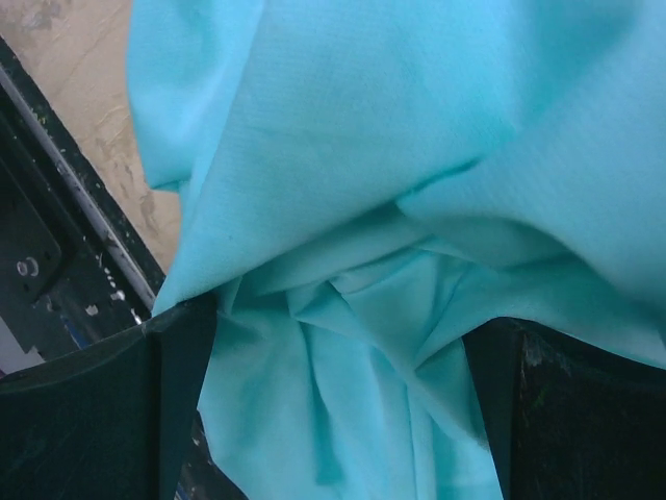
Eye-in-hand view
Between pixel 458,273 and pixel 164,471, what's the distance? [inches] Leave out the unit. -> 3.9
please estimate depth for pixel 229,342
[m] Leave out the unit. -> 0.152
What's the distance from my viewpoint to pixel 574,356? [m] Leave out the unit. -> 0.084
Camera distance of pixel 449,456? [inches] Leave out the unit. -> 6.2
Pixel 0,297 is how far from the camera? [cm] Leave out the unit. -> 30.2
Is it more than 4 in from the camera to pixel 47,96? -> Yes
